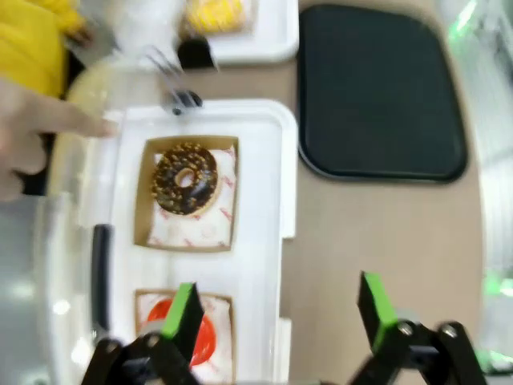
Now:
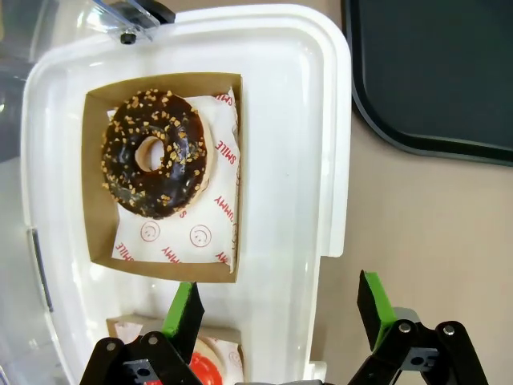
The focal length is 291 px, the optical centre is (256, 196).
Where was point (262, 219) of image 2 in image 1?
[247, 220]
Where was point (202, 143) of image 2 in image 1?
[216, 171]
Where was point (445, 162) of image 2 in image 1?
[360, 186]
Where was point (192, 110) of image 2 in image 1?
[211, 154]
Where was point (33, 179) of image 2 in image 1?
[92, 192]
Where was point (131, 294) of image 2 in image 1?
[154, 276]
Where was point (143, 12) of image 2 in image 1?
[188, 97]
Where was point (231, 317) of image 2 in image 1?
[224, 288]
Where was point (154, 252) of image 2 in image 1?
[177, 240]
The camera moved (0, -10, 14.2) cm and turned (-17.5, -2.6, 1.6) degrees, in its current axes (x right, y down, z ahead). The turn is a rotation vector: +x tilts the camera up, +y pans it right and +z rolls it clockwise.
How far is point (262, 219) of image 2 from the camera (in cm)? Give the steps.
In image 1: (247, 220)
Lens distortion: small
Corrected for the turn = (247, 220) rotated by (17.5, 2.6, -1.6) degrees = (260, 130)
Shift in y = 130 - 219 = -89 px
Pixels from centre = 130 - 196 = -66 px
Depth = (focal length * move down - pixels from centre * move ahead) / shift = (291 * (-10) - (-66) * 14.2) / (-89) = (-2910 - (-937.2)) / (-89) = -1972.8 / (-89) = 22.2 cm
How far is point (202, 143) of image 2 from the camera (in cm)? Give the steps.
In image 1: (216, 171)
Lens distortion: small
Corrected for the turn = (216, 171) rotated by (17.5, 2.6, -1.6) degrees = (225, 77)
Shift in y = 77 - 143 = -66 px
Pixels from centre = 77 - 196 = -119 px
Depth = (focal length * move down - pixels from centre * move ahead) / shift = (291 * (-10) - (-119) * 14.2) / (-66) = (-2910 - (-1689.8)) / (-66) = -1220.2 / (-66) = 18.5 cm
